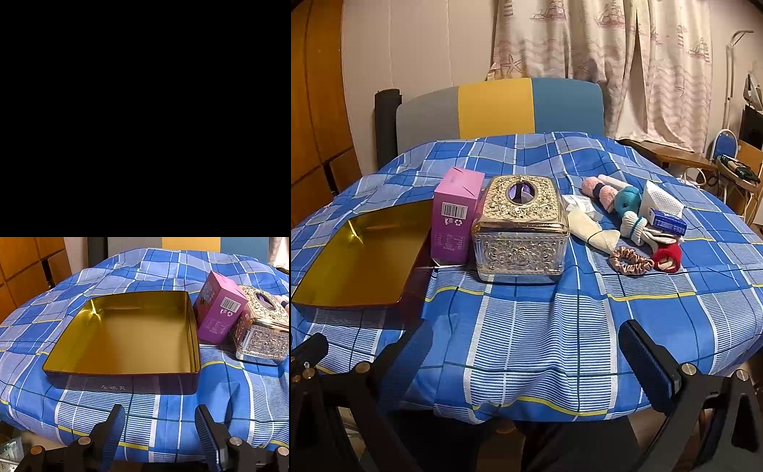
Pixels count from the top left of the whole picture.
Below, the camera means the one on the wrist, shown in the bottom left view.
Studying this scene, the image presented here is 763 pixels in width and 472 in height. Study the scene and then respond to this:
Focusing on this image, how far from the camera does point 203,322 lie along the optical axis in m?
0.296

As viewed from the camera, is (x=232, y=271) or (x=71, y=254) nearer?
(x=232, y=271)

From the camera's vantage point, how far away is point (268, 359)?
0.268m

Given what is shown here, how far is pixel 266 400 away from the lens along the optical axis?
0.220 meters

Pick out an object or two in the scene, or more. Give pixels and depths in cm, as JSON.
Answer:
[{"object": "empty gold tin tray", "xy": [127, 335], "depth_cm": 38.6}]

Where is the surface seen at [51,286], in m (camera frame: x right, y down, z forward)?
(-0.768, -0.555, 1.164)

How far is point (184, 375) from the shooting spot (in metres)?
0.225

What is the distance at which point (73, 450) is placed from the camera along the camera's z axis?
0.219 feet

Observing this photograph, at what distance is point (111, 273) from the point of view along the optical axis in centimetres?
70.9

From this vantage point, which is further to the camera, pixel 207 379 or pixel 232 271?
pixel 232 271

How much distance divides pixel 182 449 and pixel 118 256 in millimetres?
971

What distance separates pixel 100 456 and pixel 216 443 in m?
0.056

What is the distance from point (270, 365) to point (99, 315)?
45.5cm

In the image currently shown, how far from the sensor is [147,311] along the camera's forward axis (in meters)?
0.453

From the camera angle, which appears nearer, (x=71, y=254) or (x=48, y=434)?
(x=48, y=434)

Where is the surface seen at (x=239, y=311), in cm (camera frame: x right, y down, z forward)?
(16.8, -8.0, 26.2)

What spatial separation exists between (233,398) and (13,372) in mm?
501

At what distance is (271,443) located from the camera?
0.193m
